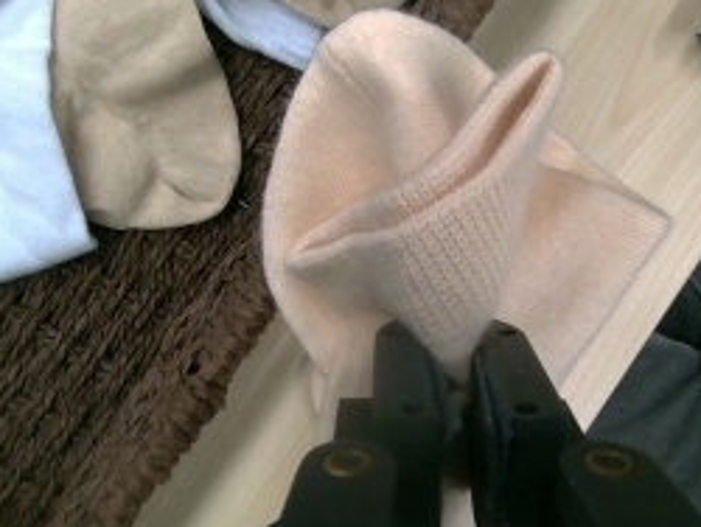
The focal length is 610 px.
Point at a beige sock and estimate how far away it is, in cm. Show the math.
Pixel: (141, 93)
Endpoints: (54, 110), (234, 110)
Span in pixels = 234 − 54 = 180 px
True span ≈ 5.8 cm
Distance from the camera = focal length × true span ÷ span in pixels = 610 × 5.8 ÷ 180 = 19.7 cm
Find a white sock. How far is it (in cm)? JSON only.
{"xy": [256, 21], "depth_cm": 21.3}
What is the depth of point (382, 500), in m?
0.066
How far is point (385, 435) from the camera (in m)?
0.082
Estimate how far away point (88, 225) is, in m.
0.218
